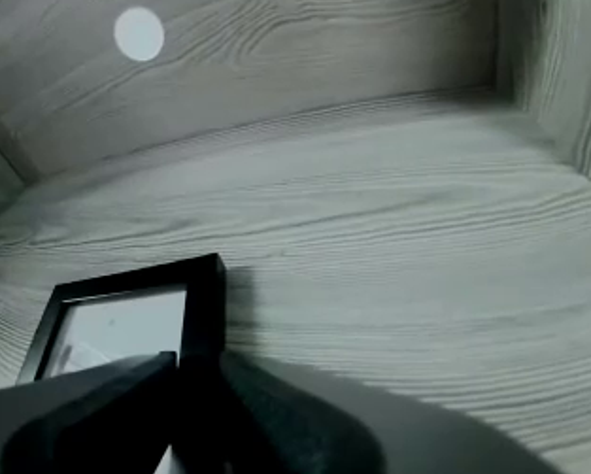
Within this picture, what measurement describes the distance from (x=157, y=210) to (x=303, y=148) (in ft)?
0.395

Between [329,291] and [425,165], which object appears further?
[425,165]

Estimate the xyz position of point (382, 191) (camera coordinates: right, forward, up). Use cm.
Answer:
(5.1, 17.0, 2.6)

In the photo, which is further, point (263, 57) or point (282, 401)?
point (263, 57)

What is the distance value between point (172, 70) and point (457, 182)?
239 mm

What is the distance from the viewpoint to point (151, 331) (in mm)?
117

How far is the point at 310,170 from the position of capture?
0.194 metres

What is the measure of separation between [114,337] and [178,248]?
0.218 ft

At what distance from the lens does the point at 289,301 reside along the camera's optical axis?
0.433 feet

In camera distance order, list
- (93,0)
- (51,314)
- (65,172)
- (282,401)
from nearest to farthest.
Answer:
1. (282,401)
2. (51,314)
3. (93,0)
4. (65,172)

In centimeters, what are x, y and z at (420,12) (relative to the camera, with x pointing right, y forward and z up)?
(10.9, 19.0, 16.7)

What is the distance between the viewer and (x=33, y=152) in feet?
0.873

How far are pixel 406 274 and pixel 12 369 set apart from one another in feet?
0.747

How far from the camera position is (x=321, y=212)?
0.167 m

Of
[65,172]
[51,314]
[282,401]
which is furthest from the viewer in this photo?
[65,172]

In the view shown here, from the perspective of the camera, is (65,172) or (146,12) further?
(65,172)

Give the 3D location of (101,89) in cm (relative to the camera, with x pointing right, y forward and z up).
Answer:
(-18.9, 22.0, 15.3)

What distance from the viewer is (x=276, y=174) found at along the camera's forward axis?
0.198m

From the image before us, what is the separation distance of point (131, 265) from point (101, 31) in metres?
0.219

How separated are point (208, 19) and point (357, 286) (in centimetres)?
22.4

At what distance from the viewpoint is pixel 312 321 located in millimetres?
124

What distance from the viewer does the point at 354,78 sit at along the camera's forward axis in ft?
0.759

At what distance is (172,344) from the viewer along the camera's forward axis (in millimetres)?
120
